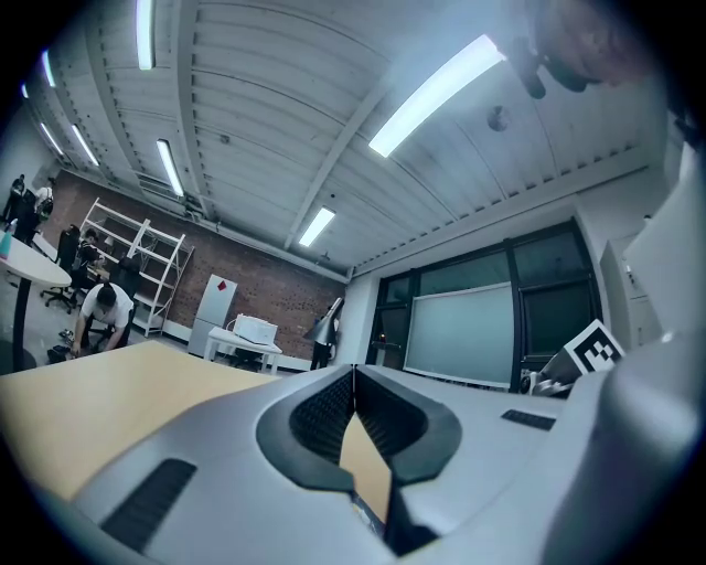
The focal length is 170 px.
- Estimate the camera's range to the point at [352, 279]. Tell me briefly.
- Looks like 14.6 ft.
- quick check: the point at [343, 215] or the point at [485, 234] closer to cam? Tell me briefly.
- Closer: the point at [485, 234]
- How far is the point at [479, 162] from me, looking through this camera? Tell me briefly.
- Its depth is about 4.0 ft.
- How far away does the point at [371, 302] sit from the point where this was shot? Tell me briefly.
- The camera is 11.6 ft from the point at [371, 302].
- What is the true 3D distance from the point at [489, 249] to the point at [343, 215]? Tell me briefly.
- ~7.4 ft
